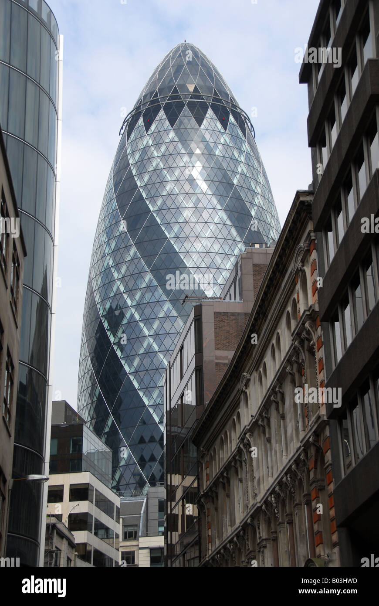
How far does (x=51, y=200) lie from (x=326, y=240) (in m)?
18.9

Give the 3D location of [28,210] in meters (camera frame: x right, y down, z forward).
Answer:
(-7.37, -4.25, 41.38)

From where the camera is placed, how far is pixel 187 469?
203 ft

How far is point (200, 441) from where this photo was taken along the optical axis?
57000mm

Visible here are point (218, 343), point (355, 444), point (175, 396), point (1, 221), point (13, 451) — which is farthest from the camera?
point (175, 396)

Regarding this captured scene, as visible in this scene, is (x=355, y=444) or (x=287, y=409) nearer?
(x=355, y=444)

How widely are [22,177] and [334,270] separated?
18.8 m

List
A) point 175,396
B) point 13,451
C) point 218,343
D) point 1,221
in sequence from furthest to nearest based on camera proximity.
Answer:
point 175,396 → point 218,343 → point 13,451 → point 1,221

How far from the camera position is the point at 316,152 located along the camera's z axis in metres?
32.4

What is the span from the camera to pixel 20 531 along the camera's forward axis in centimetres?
3662

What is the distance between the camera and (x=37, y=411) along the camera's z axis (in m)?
39.9

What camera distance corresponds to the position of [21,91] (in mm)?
42625

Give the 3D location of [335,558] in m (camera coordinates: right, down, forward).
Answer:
(4.43, 7.73, 27.31)

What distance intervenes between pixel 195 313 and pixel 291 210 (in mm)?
28421

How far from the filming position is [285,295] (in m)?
34.7

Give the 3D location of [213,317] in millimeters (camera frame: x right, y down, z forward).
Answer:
(1582, 944, 60062)

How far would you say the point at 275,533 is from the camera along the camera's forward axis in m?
35.9

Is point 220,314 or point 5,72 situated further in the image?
point 220,314

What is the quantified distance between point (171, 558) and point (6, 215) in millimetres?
43403

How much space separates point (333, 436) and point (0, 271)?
12311 mm

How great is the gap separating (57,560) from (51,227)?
3268 centimetres

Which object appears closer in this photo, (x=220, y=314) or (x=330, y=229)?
(x=330, y=229)

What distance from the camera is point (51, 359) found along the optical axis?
44.0 metres
